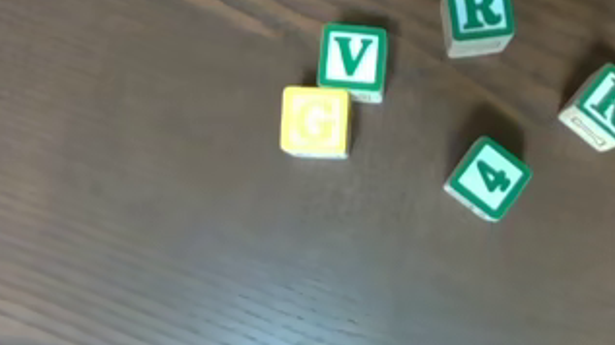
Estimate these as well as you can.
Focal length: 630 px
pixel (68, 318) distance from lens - 34.0 cm
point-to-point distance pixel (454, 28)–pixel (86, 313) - 23.1 cm
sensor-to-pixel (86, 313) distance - 33.9 cm
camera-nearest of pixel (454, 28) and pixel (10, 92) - pixel (454, 28)
